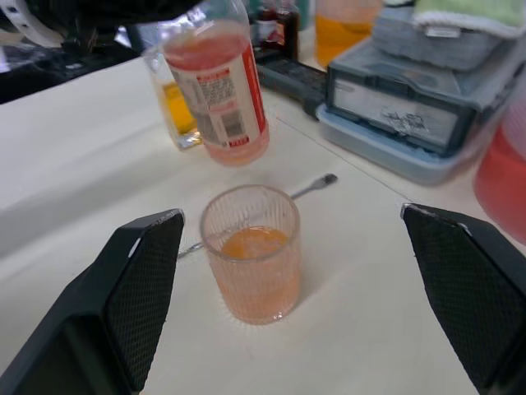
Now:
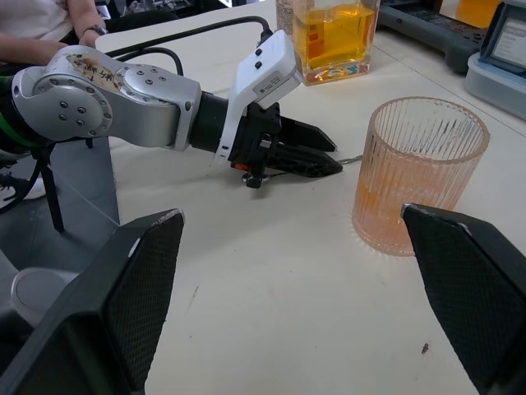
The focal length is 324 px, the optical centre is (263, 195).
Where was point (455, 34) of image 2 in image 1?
[306, 85]
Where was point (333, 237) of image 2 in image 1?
[205, 317]
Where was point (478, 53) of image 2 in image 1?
[324, 104]
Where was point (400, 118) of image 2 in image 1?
[235, 204]
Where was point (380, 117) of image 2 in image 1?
[214, 209]
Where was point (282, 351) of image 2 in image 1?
out of view
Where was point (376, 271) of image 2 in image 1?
[245, 345]
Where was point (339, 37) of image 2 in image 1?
hidden
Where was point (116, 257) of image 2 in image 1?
on the gripper
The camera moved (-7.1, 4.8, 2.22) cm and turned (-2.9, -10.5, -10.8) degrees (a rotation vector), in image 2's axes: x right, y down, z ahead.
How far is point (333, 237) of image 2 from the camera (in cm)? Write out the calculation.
Match in image 1: (205, 317)
Lens distortion: small
Without the rotation = (205, 317) rotated by (2.9, 10.5, 10.8) degrees = (246, 289)
Parallax in x = 246 − 333 = -87 px
Pixels from centre = 246 − 263 = -17 px
Depth = (focal length × move right − pixels from centre × move ahead) ÷ parallax = (324 × (-7.1) − (-17) × 2.22) ÷ (-87) = (-2300.4 − (-37.74)) ÷ (-87) = -2262.66 ÷ (-87) = 26.0 cm
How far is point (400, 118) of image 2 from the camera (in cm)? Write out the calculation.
Match in image 1: (235, 204)
Lens distortion: small
Without the rotation = (235, 204) rotated by (2.9, 10.5, 10.8) degrees = (295, 188)
Parallax in x = 295 − 400 = -105 px
Pixels from centre = 295 − 263 = 32 px
Depth = (focal length × move right − pixels from centre × move ahead) ÷ parallax = (324 × (-7.1) − 32 × 2.22) ÷ (-105) = (-2300.4 − 71.04) ÷ (-105) = -2371.44 ÷ (-105) = 22.6 cm
